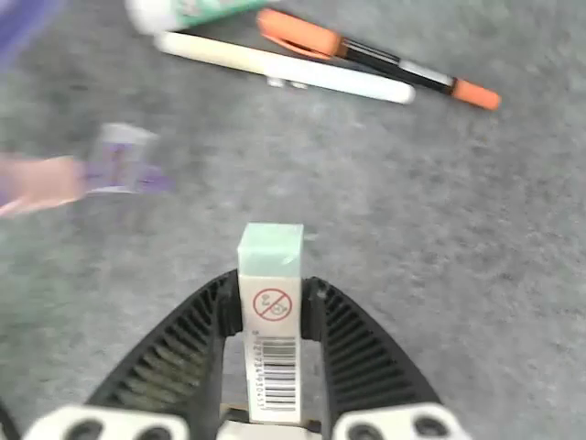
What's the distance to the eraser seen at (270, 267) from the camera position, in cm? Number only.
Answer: 11.9
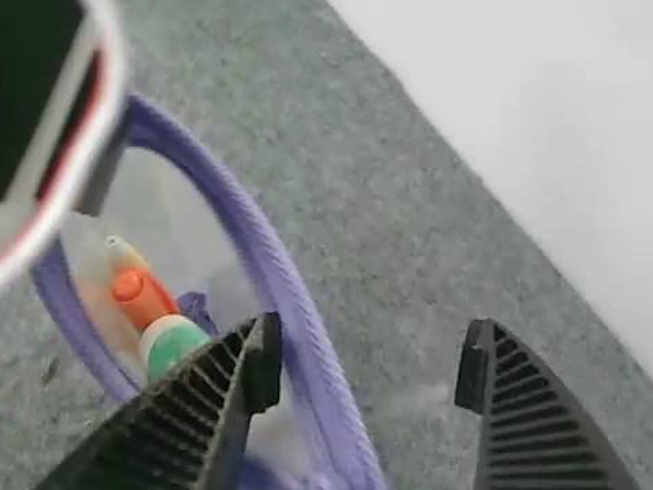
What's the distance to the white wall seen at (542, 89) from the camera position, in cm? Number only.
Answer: 42.6
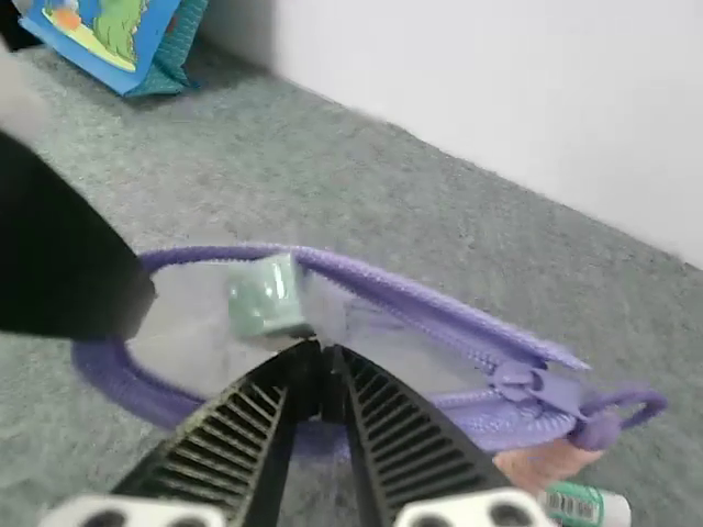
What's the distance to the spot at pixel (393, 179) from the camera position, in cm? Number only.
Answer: 42.9
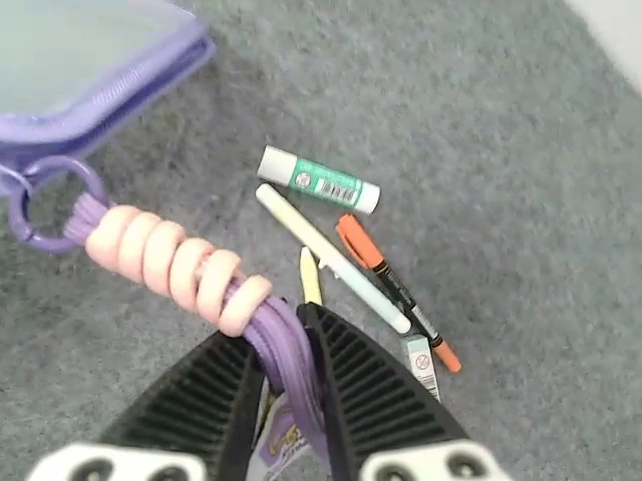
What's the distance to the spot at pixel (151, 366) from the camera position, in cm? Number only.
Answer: 29.1
